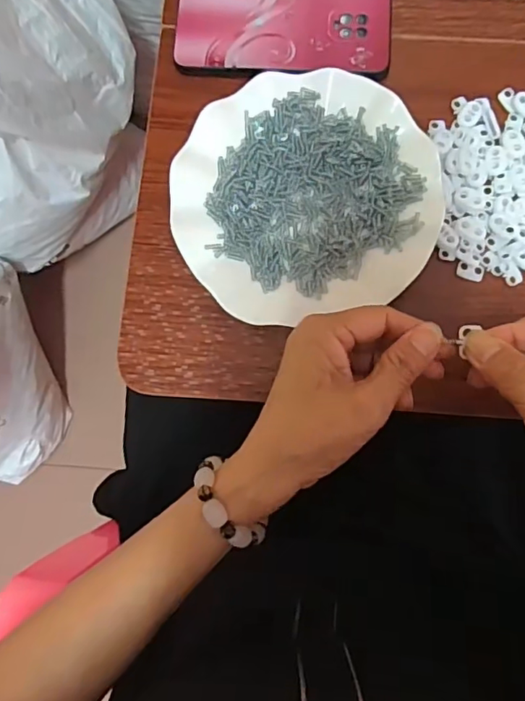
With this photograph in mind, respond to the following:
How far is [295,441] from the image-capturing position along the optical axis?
10.43 inches

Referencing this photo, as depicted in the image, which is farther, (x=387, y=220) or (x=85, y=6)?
(x=85, y=6)

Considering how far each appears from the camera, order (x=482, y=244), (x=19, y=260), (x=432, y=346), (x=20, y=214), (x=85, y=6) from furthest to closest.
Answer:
(x=19, y=260)
(x=20, y=214)
(x=85, y=6)
(x=482, y=244)
(x=432, y=346)

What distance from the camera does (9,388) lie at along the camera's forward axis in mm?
770

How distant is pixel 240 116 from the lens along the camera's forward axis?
38.0 centimetres

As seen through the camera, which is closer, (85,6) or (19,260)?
(85,6)

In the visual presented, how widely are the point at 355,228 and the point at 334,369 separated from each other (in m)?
0.133

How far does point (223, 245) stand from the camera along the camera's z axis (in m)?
0.372

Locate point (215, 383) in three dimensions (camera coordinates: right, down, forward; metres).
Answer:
(-0.032, 0.022, 0.380)

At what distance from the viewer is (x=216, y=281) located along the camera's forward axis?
1.190 feet

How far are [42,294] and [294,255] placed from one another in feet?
2.084

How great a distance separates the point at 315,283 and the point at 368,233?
5.2 centimetres

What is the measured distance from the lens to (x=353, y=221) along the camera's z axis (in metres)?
0.368

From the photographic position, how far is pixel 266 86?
378 mm

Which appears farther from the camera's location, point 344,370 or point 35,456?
point 35,456

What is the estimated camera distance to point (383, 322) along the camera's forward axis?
0.289m

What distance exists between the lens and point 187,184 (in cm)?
37.4

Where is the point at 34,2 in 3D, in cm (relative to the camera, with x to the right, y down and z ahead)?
(-24.0, -36.8, 56.3)

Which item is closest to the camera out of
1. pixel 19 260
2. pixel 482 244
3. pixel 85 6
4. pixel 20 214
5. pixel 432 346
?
pixel 432 346

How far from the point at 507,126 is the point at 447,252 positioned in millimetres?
113

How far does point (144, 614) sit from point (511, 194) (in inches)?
13.77

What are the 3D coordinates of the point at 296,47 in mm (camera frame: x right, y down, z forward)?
(26, -230, 390)

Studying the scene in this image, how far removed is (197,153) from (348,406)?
8.74 inches
